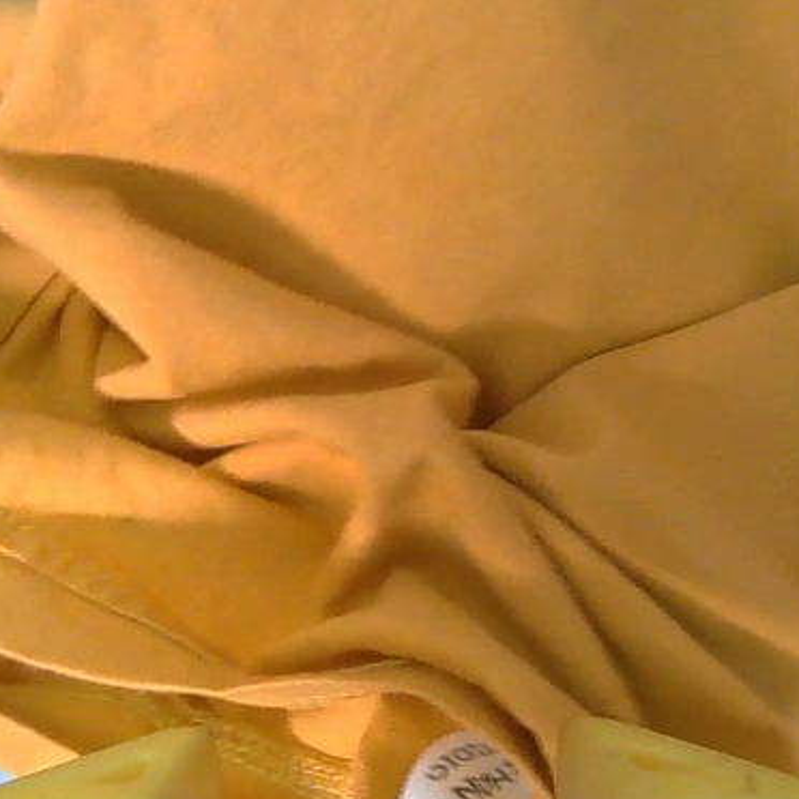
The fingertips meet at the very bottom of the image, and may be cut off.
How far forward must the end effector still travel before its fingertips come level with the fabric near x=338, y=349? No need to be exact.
7 centimetres.
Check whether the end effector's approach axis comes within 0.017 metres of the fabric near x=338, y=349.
No.
